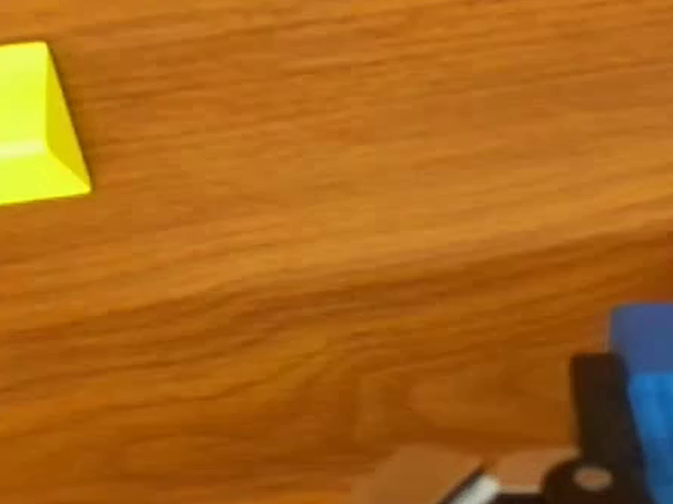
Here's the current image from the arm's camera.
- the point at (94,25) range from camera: 280 millimetres
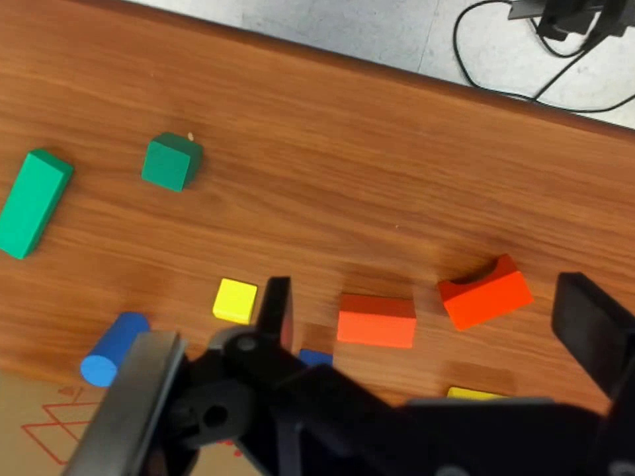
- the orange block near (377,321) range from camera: 373 millimetres
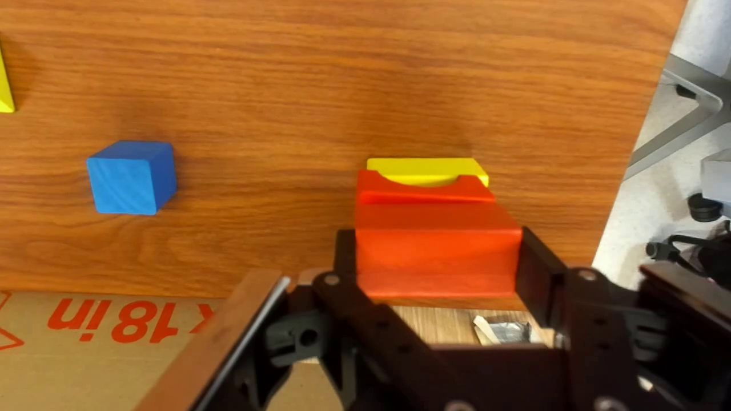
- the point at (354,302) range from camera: 109 millimetres
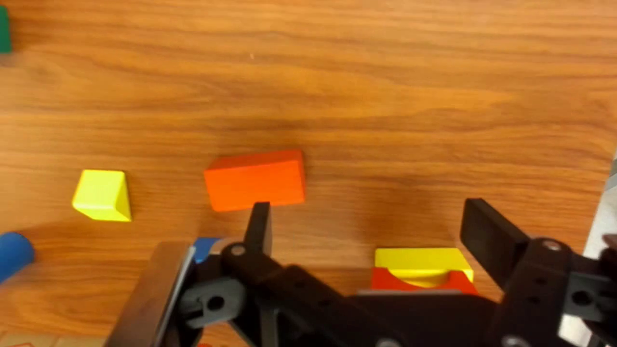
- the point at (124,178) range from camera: 255 millimetres
